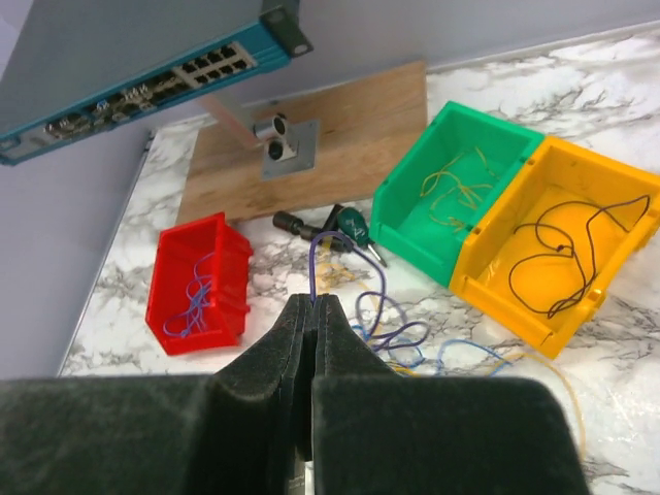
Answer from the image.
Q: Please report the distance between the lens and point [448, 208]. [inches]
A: 19.6 in
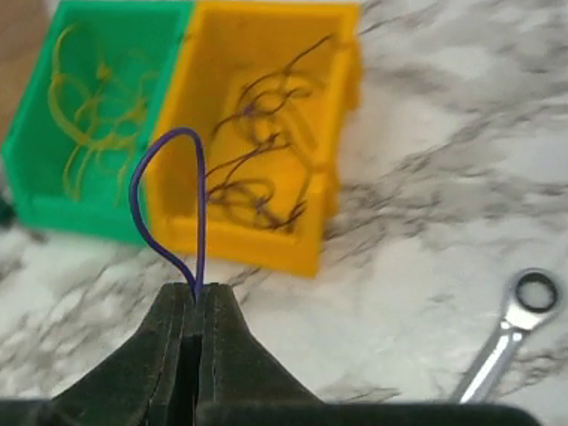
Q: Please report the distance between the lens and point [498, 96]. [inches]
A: 17.4 in
